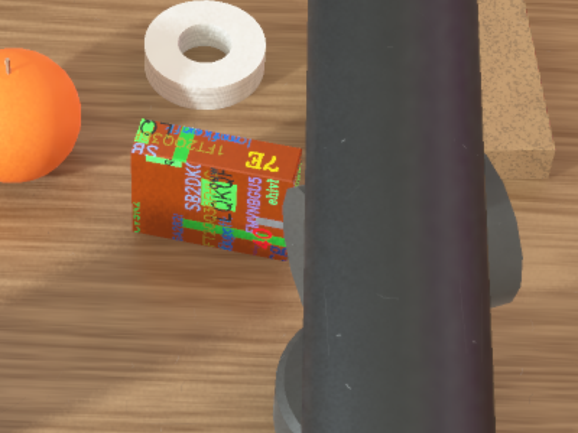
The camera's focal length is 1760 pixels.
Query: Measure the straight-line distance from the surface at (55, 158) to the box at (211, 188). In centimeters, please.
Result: roughly 9.4 cm
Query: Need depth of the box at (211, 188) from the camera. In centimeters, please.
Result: roughly 92.3 cm
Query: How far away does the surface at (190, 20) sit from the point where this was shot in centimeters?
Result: roughly 104.3 cm
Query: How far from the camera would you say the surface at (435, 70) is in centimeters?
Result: roughly 56.3 cm
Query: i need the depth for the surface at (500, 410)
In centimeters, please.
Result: roughly 90.8 cm
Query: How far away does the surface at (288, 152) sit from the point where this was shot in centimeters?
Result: roughly 91.8 cm
